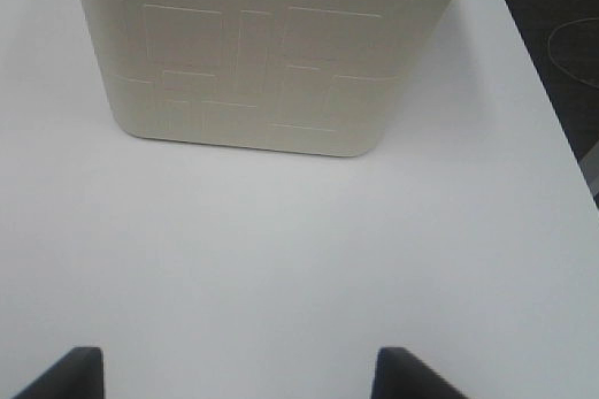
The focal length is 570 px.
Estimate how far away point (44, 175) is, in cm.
43.7
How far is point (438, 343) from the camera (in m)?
0.381
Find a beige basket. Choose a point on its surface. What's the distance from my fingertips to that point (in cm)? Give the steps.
Where the fingertips would meet: at (239, 388), depth ~ 12.0 cm
Beige basket: at (267, 62), depth ~ 37.2 cm
Forward = object depth - fingertip depth = 37.2 - 12.0 = 25.2 cm
Right of the fingertips ~ 1.9 cm
Down from the fingertips ~ -14.5 cm
Distance = sqrt(forward**2 + right**2 + down**2) = sqrt(25.2**2 + 1.9**2 + (-14.5)**2) = 29.1 cm
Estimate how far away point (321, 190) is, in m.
0.444
